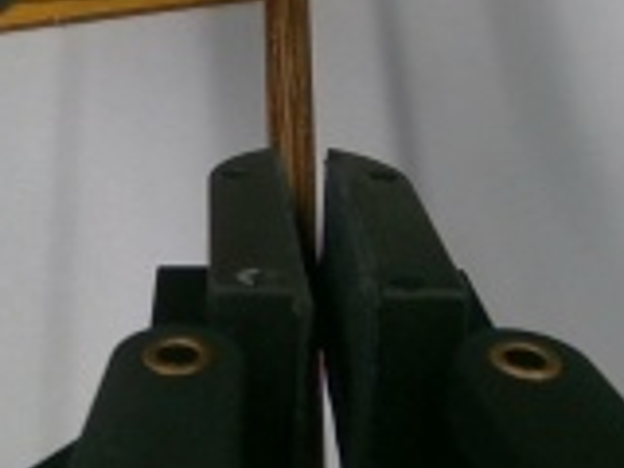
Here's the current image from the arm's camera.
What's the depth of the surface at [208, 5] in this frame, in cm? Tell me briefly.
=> Depth: 26.5 centimetres.
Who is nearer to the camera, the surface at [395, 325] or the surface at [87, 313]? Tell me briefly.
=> It's the surface at [395, 325].
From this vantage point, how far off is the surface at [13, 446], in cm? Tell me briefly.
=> The depth is 21.6 centimetres.
